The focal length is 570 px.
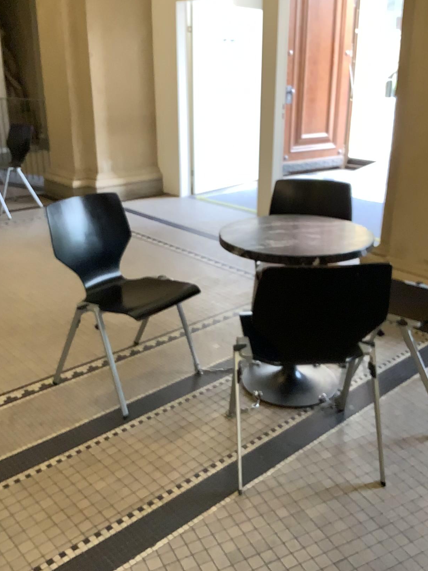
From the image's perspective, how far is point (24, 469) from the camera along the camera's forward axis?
208cm

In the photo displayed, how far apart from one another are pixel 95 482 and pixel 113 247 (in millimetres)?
1116

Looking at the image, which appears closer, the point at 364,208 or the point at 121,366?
the point at 121,366

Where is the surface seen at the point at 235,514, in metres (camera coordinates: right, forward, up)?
(0.07, 1.87, -0.74)

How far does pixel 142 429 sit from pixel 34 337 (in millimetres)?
1063

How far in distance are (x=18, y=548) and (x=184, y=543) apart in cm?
50

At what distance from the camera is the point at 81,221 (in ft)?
8.37

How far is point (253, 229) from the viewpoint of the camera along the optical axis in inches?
95.9

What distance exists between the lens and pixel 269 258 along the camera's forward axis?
198cm

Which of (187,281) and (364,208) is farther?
(187,281)

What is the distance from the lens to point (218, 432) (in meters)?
2.28

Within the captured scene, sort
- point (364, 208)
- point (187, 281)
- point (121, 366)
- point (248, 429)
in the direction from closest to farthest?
1. point (248, 429)
2. point (121, 366)
3. point (364, 208)
4. point (187, 281)

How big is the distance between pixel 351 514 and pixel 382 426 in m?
0.52

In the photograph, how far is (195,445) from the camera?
2209 millimetres

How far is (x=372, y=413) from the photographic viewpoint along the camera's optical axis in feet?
7.65

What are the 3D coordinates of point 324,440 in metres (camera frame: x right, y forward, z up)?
(0.43, 2.23, -0.60)

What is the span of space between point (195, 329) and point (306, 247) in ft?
3.65

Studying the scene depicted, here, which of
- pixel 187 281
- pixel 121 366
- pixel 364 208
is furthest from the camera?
pixel 187 281

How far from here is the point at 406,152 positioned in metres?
3.20

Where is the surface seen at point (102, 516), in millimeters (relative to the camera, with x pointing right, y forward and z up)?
(-357, 1858, -744)

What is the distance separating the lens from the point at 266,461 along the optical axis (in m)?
2.12

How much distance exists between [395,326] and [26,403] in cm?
188
